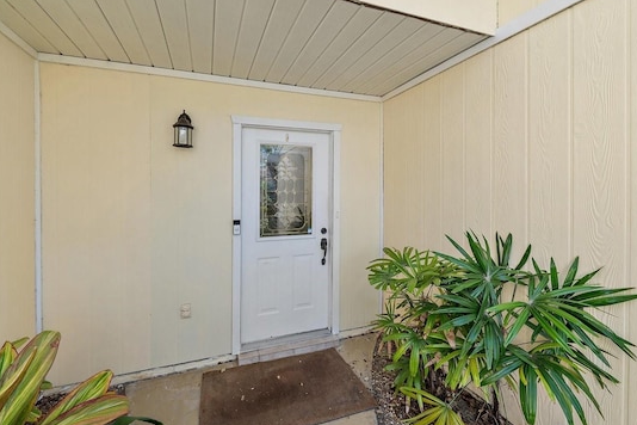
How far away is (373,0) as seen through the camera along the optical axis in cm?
134

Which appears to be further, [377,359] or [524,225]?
[377,359]

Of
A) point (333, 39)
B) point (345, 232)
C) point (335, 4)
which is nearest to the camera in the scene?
point (335, 4)

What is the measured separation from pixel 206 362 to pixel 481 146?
8.41ft

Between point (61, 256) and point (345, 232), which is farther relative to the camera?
point (345, 232)

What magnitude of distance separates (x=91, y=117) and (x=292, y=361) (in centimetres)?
238

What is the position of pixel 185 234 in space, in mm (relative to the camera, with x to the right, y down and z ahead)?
(-1057, 169, 2091)

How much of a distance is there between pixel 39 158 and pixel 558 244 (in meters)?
3.13

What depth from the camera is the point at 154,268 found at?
2.01 meters

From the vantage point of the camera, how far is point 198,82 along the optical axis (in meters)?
2.06

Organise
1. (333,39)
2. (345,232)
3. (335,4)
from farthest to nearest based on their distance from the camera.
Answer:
(345,232) > (333,39) > (335,4)

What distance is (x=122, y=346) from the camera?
1953 mm

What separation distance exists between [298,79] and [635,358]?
8.03 feet

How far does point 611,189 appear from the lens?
1211 mm

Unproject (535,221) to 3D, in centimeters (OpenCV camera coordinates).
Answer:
(114, 4, 149)

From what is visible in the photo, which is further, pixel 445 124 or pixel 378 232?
pixel 378 232

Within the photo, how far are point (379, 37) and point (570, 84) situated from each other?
99 centimetres

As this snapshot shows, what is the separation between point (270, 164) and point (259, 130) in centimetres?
30

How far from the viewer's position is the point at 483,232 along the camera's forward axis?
5.77ft

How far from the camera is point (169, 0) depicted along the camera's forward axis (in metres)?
1.27

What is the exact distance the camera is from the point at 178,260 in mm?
2073

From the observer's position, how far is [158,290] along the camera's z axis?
2.02 meters

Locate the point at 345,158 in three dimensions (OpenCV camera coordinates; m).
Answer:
(0.24, -0.52, 2.55)
